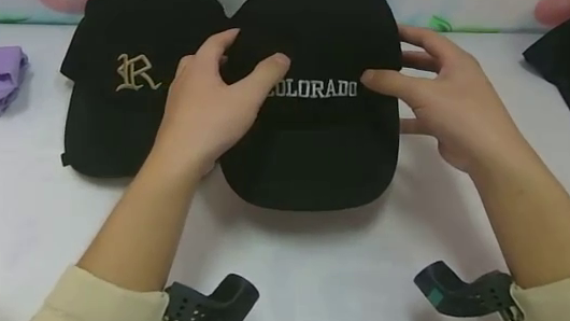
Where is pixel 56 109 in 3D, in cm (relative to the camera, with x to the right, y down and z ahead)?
(-25.5, -6.2, 55.8)

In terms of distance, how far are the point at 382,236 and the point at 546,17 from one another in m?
0.420

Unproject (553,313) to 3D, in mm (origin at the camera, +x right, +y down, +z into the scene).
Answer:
(153, 95, 325)

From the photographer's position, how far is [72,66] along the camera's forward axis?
54.2cm

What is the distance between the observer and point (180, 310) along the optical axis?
0.338 m

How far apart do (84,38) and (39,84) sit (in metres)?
0.092

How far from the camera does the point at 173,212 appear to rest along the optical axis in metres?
0.336

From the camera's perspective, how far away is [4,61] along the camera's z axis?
0.526 m

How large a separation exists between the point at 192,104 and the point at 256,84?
50 millimetres

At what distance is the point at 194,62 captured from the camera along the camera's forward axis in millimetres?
386

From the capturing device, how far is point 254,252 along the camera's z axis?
461 millimetres

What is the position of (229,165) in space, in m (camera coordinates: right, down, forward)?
(-0.048, 0.004, 0.447)

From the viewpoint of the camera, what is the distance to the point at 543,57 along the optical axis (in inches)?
24.76

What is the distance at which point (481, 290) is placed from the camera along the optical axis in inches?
14.37

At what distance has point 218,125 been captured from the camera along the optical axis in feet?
1.149
